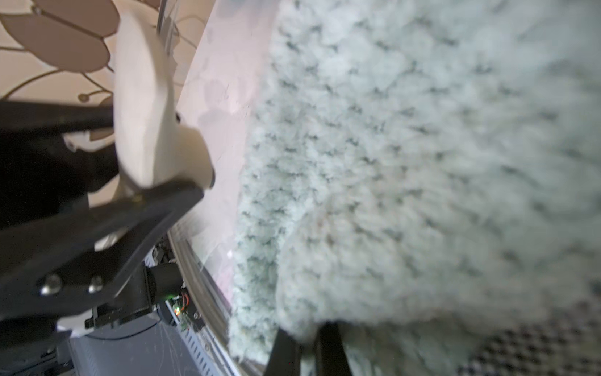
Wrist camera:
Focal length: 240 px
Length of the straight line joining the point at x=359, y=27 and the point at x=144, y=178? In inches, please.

4.2 in.

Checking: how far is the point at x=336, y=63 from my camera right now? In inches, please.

2.8 in.

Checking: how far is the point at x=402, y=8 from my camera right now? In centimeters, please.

5.7 cm.

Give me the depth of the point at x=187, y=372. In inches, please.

19.2 in.

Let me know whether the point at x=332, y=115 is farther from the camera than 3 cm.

Yep.

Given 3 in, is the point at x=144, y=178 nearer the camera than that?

Nope.

